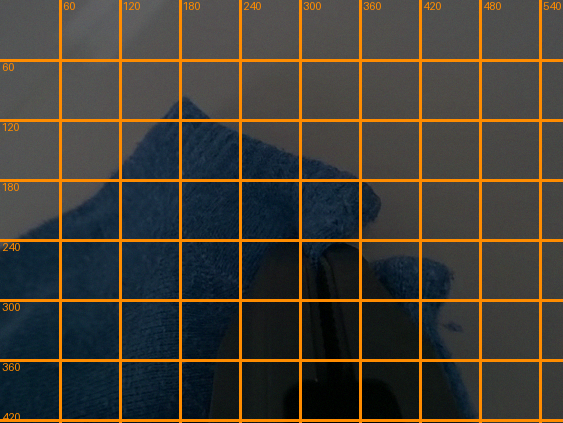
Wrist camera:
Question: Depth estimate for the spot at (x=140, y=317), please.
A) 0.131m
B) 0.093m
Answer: B

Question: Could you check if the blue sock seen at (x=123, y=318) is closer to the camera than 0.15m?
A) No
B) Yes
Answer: B

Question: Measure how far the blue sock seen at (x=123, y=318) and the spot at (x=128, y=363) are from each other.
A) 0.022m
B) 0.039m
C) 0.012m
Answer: C

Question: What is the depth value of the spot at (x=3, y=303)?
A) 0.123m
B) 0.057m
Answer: A

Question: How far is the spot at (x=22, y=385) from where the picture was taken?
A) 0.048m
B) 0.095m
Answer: B

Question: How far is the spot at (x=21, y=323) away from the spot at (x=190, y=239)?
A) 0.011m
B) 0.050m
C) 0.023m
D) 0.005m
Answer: B

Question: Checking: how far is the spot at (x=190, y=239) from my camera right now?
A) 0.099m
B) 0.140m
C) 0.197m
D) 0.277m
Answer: A

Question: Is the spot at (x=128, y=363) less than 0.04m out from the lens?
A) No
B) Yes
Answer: A

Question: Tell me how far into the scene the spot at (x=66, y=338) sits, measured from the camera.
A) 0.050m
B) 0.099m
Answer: B

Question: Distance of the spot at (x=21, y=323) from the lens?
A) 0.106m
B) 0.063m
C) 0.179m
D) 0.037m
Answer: A

